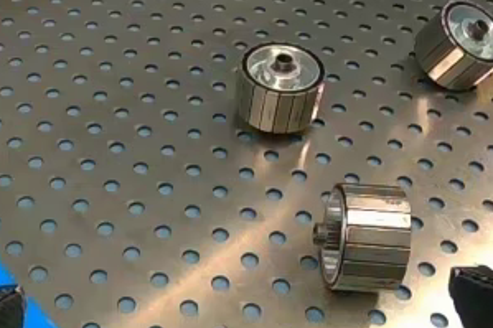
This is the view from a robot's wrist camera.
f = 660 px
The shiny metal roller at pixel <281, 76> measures 0.033 metres across.
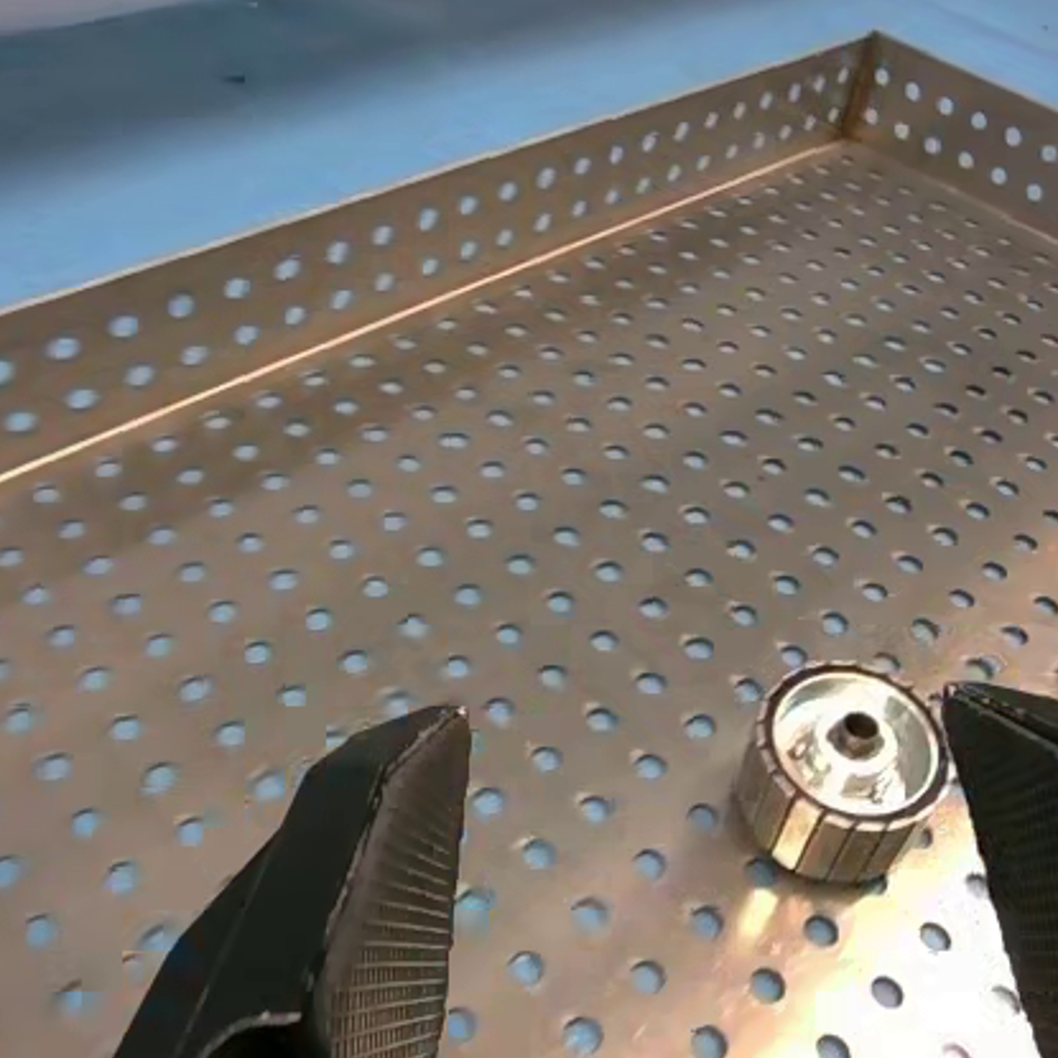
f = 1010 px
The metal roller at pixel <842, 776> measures 0.034 metres across.
